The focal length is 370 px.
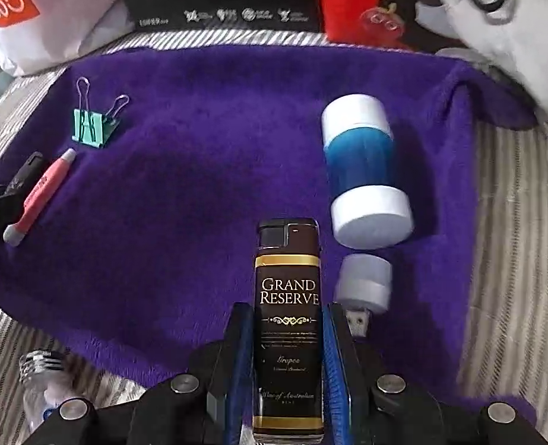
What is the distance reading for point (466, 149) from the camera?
15.9 cm

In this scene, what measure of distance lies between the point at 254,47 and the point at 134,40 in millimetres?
208

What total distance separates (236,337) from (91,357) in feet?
0.288

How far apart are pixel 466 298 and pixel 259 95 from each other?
186 mm

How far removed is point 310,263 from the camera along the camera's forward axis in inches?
4.83

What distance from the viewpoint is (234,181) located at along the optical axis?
0.704ft

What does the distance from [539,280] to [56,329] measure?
0.247 meters

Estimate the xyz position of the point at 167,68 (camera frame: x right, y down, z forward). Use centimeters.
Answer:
(-8.2, -11.8, 25.5)

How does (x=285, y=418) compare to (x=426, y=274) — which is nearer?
(x=285, y=418)

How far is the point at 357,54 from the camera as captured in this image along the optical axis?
0.206 meters

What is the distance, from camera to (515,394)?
0.423ft

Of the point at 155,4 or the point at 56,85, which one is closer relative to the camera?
the point at 56,85

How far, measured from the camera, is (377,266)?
150 millimetres

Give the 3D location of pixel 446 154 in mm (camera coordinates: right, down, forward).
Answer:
(89, -35, 171)

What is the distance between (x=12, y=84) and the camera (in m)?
0.400

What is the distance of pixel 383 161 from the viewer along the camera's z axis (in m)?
0.161

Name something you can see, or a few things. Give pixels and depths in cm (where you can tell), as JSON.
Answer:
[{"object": "small grey USB plug", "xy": [363, 277], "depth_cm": 14.8}, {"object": "clear bottle", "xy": [43, 381]}, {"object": "blue-and-white tube", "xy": [363, 172], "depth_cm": 16.0}]

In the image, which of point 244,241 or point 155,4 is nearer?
point 244,241
